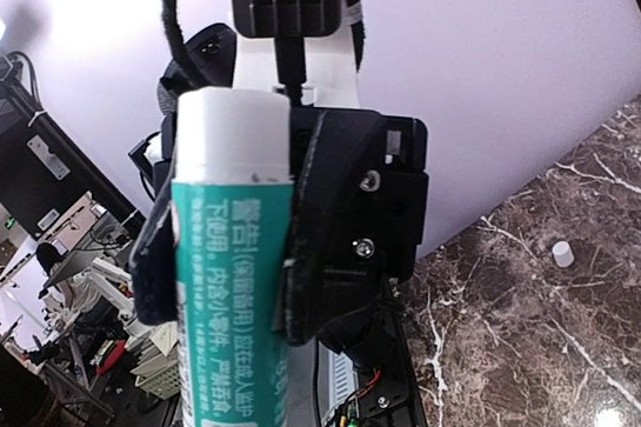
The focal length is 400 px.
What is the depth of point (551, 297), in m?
0.392
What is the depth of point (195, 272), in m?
0.069
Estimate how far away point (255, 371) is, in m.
0.073
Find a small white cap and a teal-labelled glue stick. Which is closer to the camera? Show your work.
Small white cap: pixel (562, 251), depth ≈ 40.0 cm
Teal-labelled glue stick: pixel (231, 185), depth ≈ 6.6 cm
Comparison: 6.6 < 40.0
Closer: teal-labelled glue stick
